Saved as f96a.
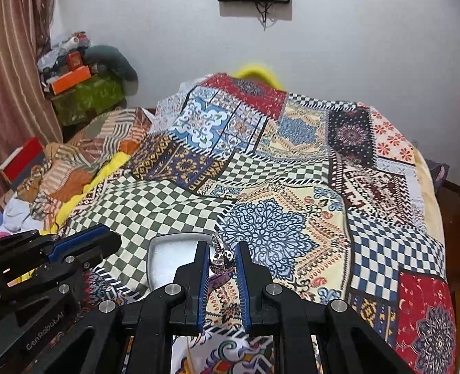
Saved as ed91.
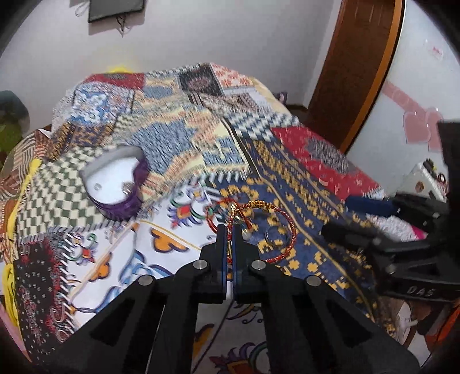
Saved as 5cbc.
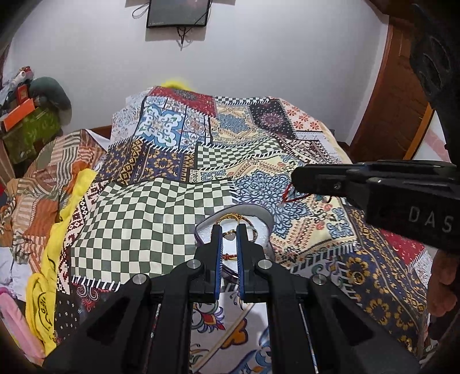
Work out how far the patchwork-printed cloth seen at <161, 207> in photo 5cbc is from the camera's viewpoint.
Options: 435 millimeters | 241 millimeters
241 millimeters
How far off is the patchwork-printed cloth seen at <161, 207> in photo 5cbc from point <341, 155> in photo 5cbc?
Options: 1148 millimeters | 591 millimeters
591 millimeters
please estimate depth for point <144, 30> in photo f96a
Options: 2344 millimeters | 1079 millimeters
1079 millimeters
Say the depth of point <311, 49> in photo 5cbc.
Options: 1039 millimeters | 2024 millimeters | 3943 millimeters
1039 millimeters
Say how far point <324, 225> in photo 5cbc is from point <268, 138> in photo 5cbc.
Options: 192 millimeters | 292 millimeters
292 millimeters
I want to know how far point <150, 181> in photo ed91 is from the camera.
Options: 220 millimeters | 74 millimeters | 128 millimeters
220 millimeters
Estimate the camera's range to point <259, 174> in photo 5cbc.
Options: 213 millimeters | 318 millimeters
318 millimeters
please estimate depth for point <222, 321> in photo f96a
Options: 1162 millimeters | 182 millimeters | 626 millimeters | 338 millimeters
182 millimeters
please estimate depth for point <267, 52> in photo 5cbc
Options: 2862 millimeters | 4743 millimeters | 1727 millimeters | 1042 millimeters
1042 millimeters
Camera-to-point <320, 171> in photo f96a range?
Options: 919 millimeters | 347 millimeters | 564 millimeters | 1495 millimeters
347 millimeters
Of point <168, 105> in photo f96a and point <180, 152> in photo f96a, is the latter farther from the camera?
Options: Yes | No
No
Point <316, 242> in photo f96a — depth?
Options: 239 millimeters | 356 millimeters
239 millimeters
